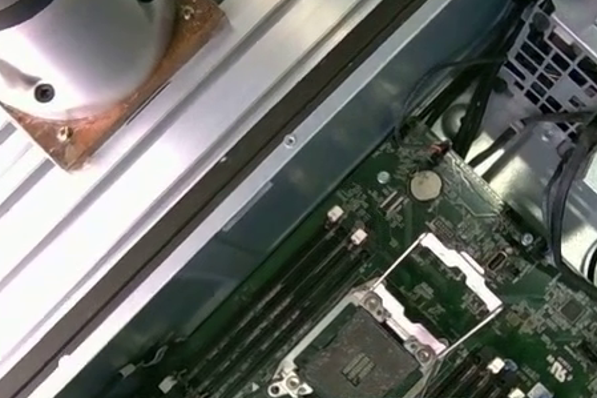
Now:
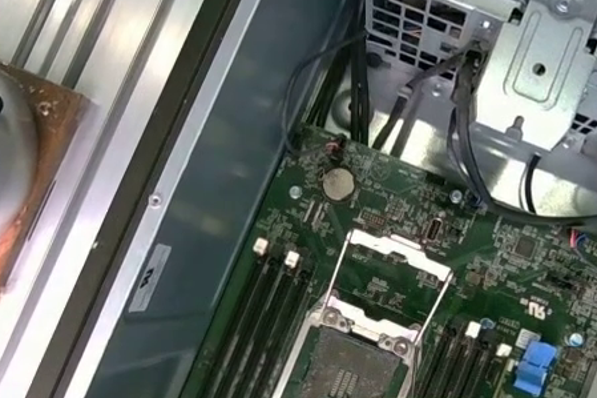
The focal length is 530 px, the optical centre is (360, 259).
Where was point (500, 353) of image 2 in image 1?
[512, 396]
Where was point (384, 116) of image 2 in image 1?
[489, 140]
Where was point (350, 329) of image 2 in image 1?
[384, 320]
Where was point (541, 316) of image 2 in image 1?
[561, 378]
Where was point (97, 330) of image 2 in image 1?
[196, 234]
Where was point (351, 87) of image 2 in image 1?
[469, 102]
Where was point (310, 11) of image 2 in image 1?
[469, 21]
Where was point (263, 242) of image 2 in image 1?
[339, 211]
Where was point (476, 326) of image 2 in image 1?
[500, 363]
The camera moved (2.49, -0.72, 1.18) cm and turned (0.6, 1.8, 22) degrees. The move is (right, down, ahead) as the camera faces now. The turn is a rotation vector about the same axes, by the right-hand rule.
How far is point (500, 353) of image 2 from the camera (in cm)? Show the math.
In image 1: (512, 396)
Lens distortion: small
Without the rotation = (512, 396) rotated by (-0.6, -1.8, -22) degrees = (536, 337)
Disparity in x = 536 - 500 = 36 px
Pixels from centre = 536 - 360 = 176 px
Depth = (focal length × move right - pixels from centre × move ahead) / disparity = (530 × 2.49 - 176 × 1.18) / 36 = (1319.7 - 207.68) / 36 = 1112.02 / 36 = 30.9 cm
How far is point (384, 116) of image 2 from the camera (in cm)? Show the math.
In image 1: (489, 140)
Lens distortion: small
Without the rotation = (489, 140) rotated by (-0.6, -1.8, -22) degrees = (419, 110)
Disparity in x = 419 - 384 = 35 px
Pixels from centre = 419 - 360 = 59 px
Depth = (focal length × move right - pixels from centre × move ahead) / disparity = (530 × 2.49 - 59 × 1.18) / 35 = (1319.7 - 69.62) / 35 = 1250.08 / 35 = 35.7 cm
